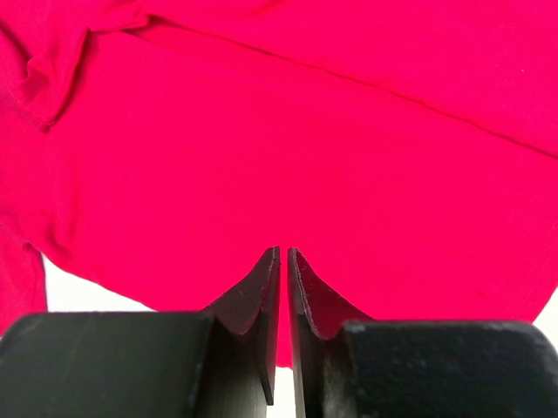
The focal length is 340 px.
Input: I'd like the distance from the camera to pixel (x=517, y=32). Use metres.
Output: ~0.235 m
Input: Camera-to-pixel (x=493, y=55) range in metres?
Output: ~0.238 m
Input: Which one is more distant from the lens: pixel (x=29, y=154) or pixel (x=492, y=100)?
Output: pixel (x=29, y=154)
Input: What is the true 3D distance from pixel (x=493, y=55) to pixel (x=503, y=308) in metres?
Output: ~0.190 m
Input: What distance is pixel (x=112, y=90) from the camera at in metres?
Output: ~0.276 m
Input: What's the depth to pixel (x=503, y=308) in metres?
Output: ~0.267 m
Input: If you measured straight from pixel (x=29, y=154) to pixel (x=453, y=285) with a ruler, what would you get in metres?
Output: ~0.373 m
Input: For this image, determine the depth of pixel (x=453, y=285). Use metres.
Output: ~0.269 m
